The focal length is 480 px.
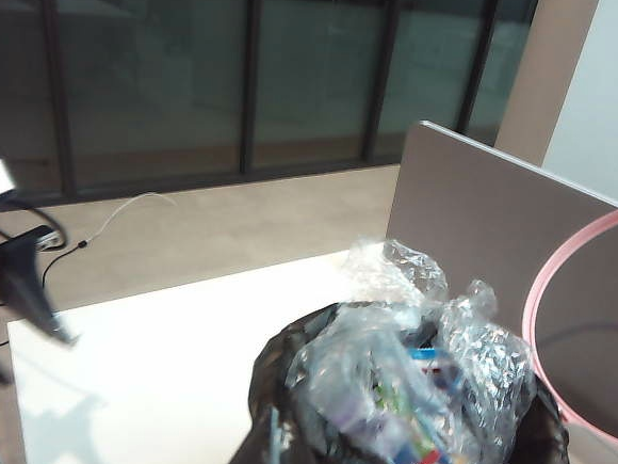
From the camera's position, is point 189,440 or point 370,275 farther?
point 189,440

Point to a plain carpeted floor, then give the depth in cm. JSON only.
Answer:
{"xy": [210, 233], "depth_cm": 263.6}

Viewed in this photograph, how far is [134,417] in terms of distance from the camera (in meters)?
0.661

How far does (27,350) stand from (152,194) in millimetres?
2317

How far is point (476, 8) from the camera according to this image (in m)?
3.663

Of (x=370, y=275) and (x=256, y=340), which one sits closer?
(x=370, y=275)

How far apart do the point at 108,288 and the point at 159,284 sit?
207mm

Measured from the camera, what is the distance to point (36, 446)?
60.9cm

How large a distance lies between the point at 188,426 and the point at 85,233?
2.087 metres

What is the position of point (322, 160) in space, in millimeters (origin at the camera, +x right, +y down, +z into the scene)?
(100, -534, 3614)

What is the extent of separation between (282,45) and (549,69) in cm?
167.8

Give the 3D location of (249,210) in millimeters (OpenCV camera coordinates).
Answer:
(-357, -129, 2929)

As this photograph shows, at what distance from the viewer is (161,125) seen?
9.639 feet

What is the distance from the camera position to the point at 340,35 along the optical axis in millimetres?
3259

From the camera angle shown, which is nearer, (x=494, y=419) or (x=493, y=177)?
(x=494, y=419)

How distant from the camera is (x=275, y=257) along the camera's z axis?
8.159 feet

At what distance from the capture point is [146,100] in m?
2.835

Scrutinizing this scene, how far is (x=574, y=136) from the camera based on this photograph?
5.830 ft
